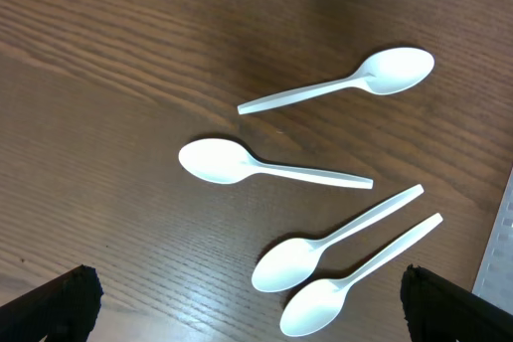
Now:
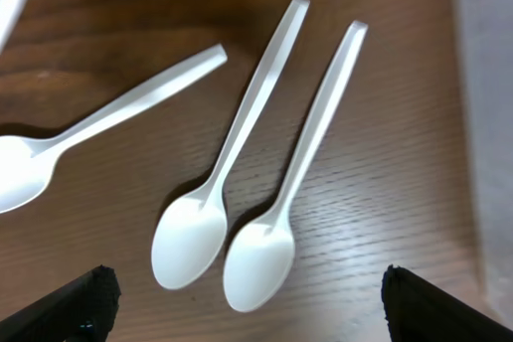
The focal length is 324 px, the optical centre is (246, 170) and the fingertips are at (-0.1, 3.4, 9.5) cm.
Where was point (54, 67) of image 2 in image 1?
[288, 133]
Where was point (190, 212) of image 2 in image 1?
[300, 250]
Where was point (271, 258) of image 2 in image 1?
[324, 310]
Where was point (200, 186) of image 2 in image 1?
[315, 240]
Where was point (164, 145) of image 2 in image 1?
[309, 206]
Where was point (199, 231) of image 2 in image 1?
[297, 265]
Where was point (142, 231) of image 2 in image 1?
[258, 243]
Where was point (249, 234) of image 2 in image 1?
[321, 285]
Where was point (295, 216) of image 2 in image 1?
[351, 293]
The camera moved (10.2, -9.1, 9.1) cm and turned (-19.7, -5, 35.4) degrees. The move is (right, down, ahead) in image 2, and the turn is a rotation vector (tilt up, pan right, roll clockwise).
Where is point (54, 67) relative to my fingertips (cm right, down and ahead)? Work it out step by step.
Same point in image 1: (288, 133)
Lens distortion: small
Corrected for the turn = (288, 133) rotated by (19.7, 5, -35.4) degrees = (252, -13)
Disparity in x = 252 - 54 = 198 px
Pixels from centre = 252 - 246 = 6 px
Depth = (focal length × move right - pixels from centre × move ahead) / disparity = (324 × 10.2 - 6 × 9.1) / 198 = (3304.8 - 54.6) / 198 = 3250.2 / 198 = 16.4 cm
Right of the camera ≈ -9.9 cm
Down from the camera ≈ -5.3 cm
From the fingertips = (right, down, depth) - fingertips = (-9.9, -5.3, 16.4) - (-0.1, 3.4, 9.5) = (-9.8, -8.7, 6.9) cm
Between the fingers? no
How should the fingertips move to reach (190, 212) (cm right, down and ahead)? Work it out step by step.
Same point in image 1: (300, 250)
Lens distortion: small
Corrected for the turn = (300, 250) rotated by (19.7, 5, -35.4) degrees = (331, 89)
Disparity in x = 331 - 190 = 141 px
Pixels from centre = 331 - 246 = 85 px
Depth = (focal length × move right - pixels from centre × move ahead) / disparity = (324 × 10.2 - 85 × 9.1) / 141 = (3304.8 - 773.5) / 141 = 2531.3 / 141 = 18.0 cm
Right of the camera = (x - centre x) × depth / focal length = (190 - 246) × 18.0 / 324 = -3.1 cm
Down from the camera = (y - centre y) × depth / focal length = (212 - 170) × 18.0 / 324 = 2.3 cm
From the fingertips = (right, down, depth) - fingertips = (-3.1, 2.3, 18.0) - (-0.1, 3.4, 9.5) = (-3.0, -1.1, 8.5) cm
Between the fingers? no
